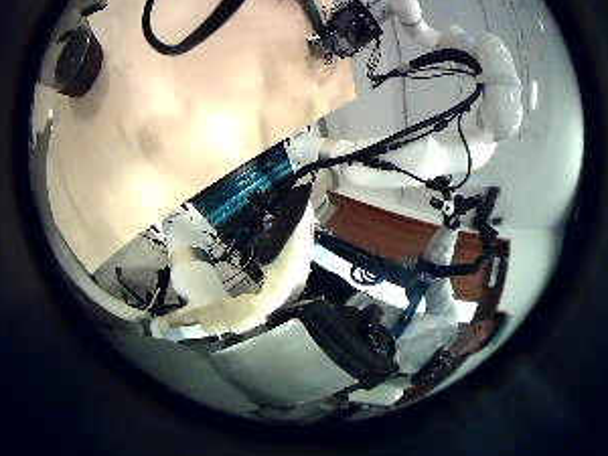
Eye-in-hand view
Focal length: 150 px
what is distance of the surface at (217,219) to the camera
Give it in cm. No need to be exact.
44 cm.
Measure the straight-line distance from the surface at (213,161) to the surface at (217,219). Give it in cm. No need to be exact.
20 cm.
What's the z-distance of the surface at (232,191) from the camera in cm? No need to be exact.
42 cm.
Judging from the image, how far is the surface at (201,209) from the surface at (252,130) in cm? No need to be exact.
26 cm.
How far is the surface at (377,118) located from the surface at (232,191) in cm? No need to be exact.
114 cm.
